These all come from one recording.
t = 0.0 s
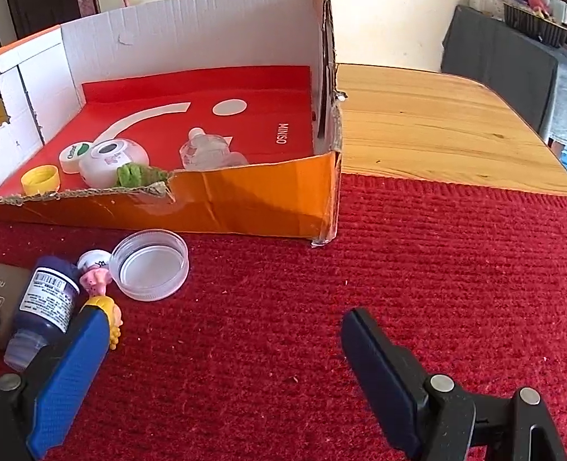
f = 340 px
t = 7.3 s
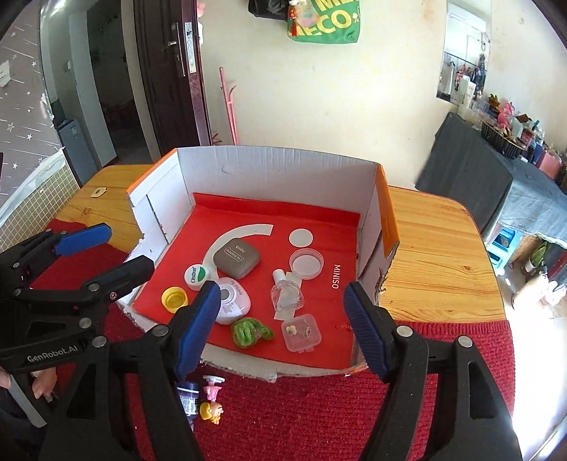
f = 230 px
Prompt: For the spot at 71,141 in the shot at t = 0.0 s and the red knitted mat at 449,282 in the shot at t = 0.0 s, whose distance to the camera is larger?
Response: The spot at 71,141 in the shot at t = 0.0 s.

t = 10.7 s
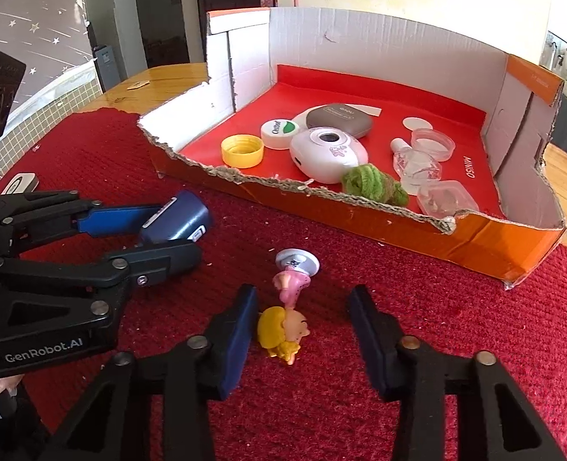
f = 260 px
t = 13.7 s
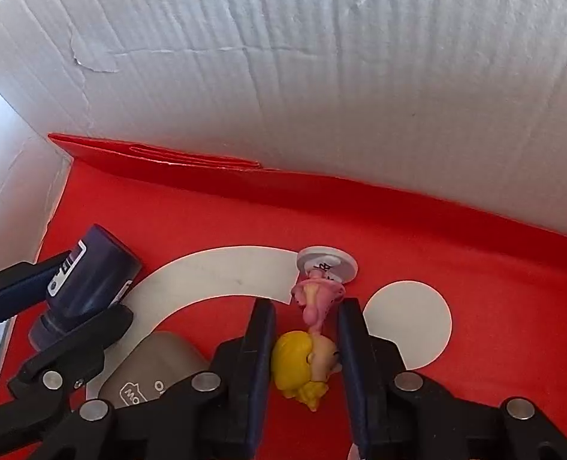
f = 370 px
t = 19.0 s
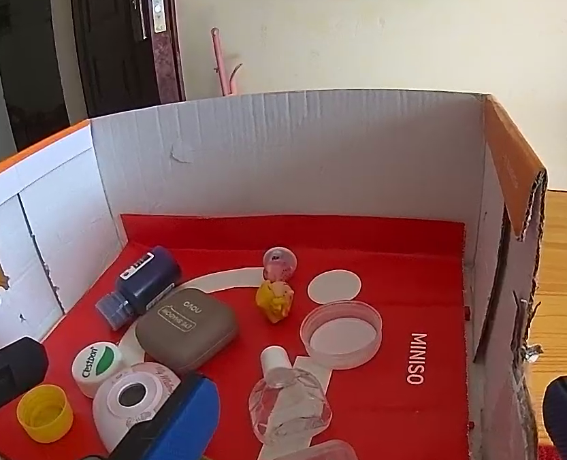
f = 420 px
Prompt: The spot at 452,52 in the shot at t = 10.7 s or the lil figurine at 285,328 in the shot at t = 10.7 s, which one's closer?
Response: The lil figurine at 285,328 in the shot at t = 10.7 s.

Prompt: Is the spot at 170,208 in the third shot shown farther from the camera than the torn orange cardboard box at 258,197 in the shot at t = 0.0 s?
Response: No.

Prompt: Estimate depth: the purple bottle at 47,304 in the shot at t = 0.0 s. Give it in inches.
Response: 4.9 inches.

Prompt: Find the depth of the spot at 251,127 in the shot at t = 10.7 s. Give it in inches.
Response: 9.0 inches.

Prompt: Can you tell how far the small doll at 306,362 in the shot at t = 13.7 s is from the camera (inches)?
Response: 3.9 inches.

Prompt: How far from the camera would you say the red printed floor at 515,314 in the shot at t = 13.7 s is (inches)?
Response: 4.3 inches.

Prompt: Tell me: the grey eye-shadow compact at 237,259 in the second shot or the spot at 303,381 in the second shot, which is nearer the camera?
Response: The spot at 303,381 in the second shot.

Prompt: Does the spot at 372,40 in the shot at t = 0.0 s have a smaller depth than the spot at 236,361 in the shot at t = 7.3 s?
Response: No.

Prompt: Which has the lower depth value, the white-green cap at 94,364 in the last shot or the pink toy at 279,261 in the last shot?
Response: The white-green cap.

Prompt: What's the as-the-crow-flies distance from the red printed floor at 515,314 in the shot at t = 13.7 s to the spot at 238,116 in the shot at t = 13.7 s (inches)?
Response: 4.5 inches.

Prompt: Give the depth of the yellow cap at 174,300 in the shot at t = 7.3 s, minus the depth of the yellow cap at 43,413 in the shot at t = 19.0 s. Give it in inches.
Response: 2.1 inches.

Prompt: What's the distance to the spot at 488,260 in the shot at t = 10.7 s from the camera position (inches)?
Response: 4.1 inches.

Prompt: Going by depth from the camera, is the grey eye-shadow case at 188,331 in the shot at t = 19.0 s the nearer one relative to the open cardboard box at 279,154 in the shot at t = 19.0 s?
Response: Yes.

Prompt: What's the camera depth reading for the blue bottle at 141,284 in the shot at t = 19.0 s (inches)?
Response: 9.6 inches.

